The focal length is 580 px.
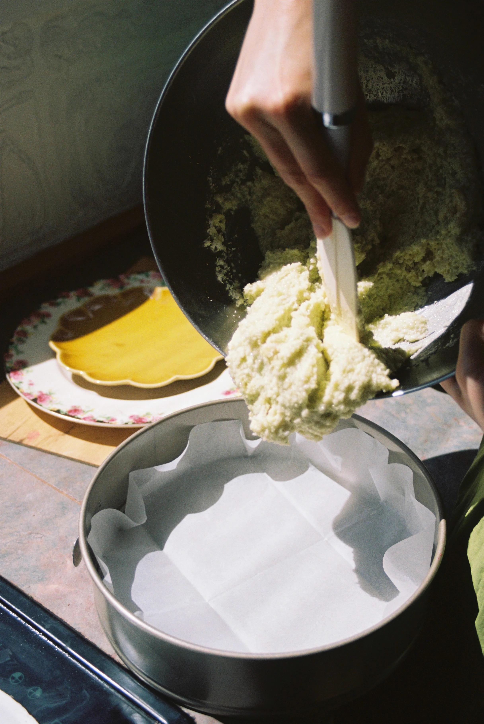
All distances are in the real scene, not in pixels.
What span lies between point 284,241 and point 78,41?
0.73 m

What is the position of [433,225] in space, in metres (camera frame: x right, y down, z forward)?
(0.16, -0.12, 0.50)

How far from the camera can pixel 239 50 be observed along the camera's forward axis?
1.54ft

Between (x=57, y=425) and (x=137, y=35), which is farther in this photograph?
(x=137, y=35)

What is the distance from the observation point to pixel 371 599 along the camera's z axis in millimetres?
508

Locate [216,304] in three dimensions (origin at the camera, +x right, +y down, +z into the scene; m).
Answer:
(-0.02, -0.05, 0.55)

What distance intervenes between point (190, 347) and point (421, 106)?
0.47 meters

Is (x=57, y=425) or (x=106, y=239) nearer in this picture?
(x=57, y=425)

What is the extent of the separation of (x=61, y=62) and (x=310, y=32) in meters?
0.80

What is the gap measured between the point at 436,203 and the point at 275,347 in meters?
0.19

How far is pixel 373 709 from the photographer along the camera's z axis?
1.56 feet

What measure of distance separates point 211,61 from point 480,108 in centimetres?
22

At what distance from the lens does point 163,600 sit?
1.67 ft

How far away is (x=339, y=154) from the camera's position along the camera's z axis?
0.38 meters

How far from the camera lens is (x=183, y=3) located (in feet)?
3.85

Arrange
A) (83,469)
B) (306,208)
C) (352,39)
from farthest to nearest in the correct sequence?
(83,469)
(306,208)
(352,39)

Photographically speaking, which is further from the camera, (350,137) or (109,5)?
(109,5)

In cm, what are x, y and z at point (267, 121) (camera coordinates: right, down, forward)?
(2, -15, 37)

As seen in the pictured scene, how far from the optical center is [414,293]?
531 mm

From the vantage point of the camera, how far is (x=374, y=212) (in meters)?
0.53

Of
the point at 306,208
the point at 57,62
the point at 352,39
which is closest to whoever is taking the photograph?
the point at 352,39

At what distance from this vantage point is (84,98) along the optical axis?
1078 millimetres

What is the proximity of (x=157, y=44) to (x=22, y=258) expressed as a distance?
0.51 m
